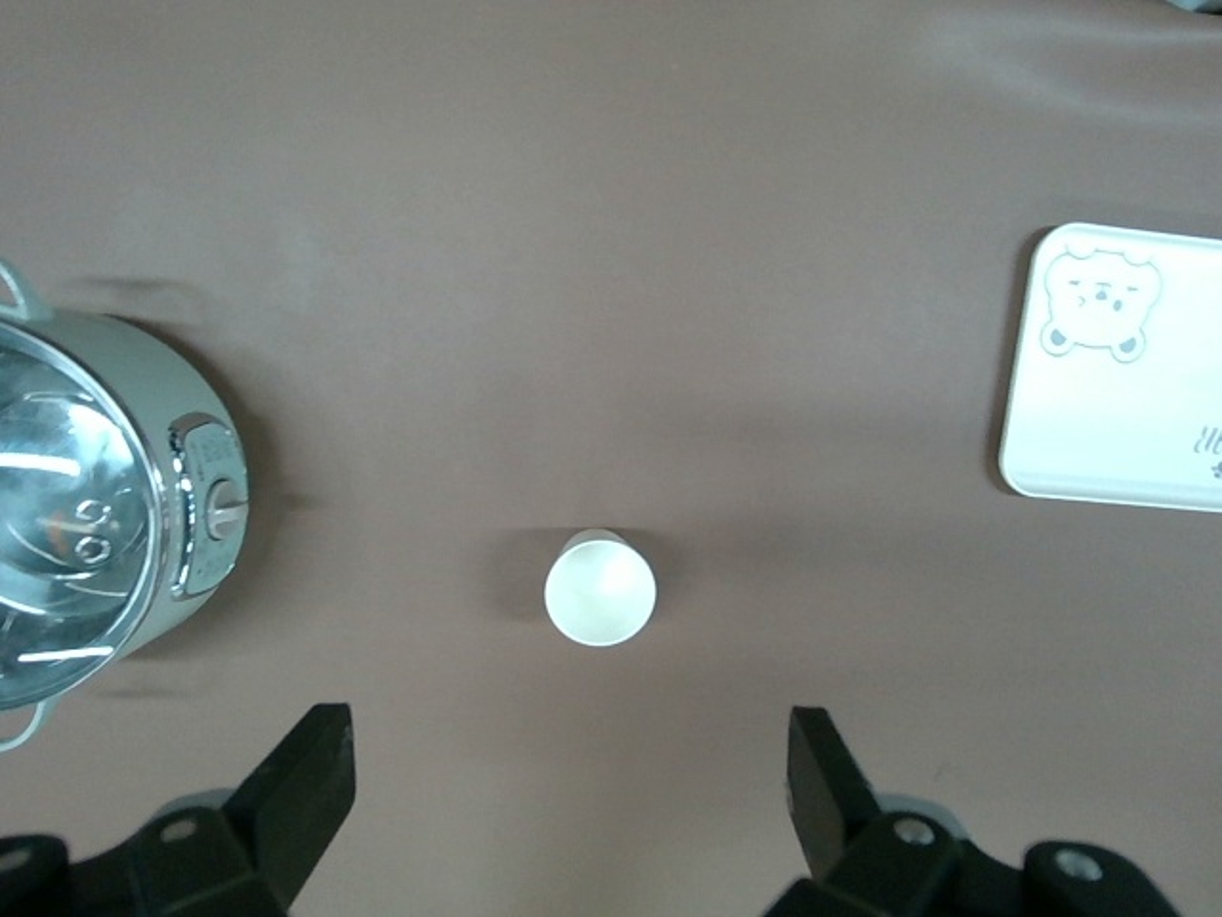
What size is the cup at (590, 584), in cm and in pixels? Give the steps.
Actual size ≈ 7.7 cm
Opposite edges: (556, 562), (647, 622)
Apparent size = √((647 - 556)² + (622 - 562)²) = 109 px
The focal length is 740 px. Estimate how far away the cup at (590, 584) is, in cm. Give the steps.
Distance = focal length · actual size / apparent size = 740 · 7.7 / 109 = 52.3 cm
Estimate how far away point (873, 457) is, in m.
0.61
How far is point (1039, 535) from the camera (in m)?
0.63
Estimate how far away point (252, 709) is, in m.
0.59
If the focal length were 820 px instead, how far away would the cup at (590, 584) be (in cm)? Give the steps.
Distance = focal length · actual size / apparent size = 820 · 7.7 / 109 = 57.9 cm
